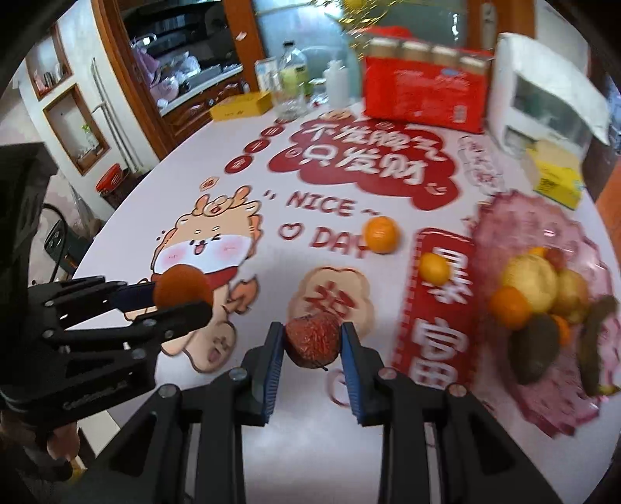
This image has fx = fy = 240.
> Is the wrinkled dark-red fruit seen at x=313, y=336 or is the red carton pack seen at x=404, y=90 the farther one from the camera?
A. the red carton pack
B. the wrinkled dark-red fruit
A
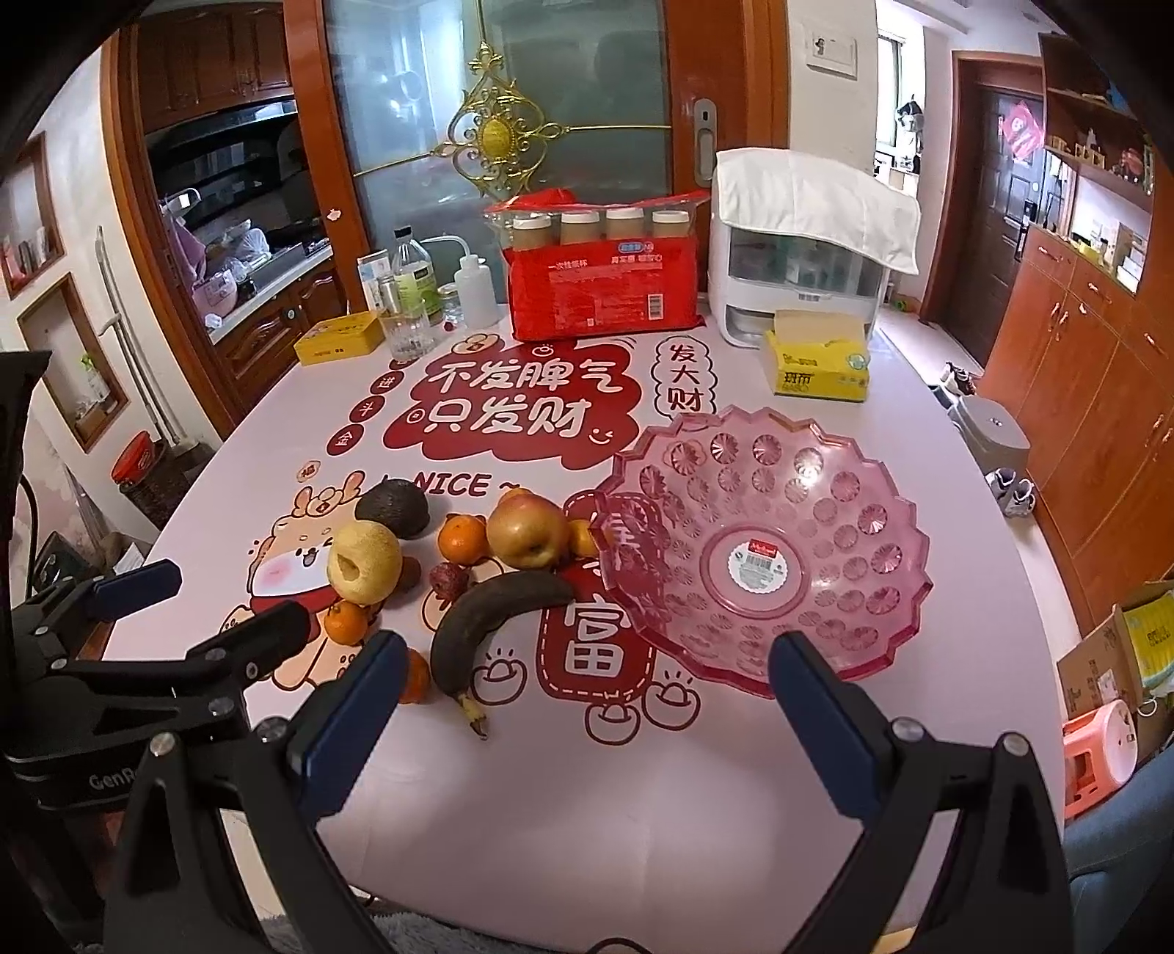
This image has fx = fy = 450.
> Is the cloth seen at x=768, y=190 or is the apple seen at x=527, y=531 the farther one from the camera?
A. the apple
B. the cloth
B
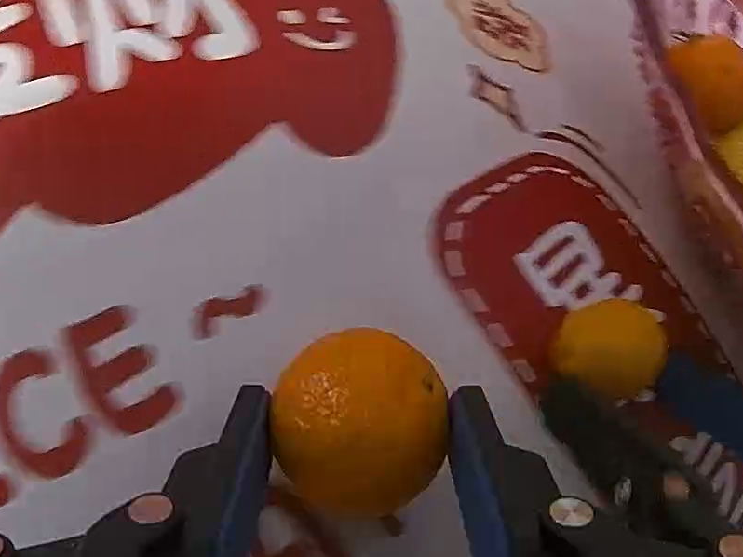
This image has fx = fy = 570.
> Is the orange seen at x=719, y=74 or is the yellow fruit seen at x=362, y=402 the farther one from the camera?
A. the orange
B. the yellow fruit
A
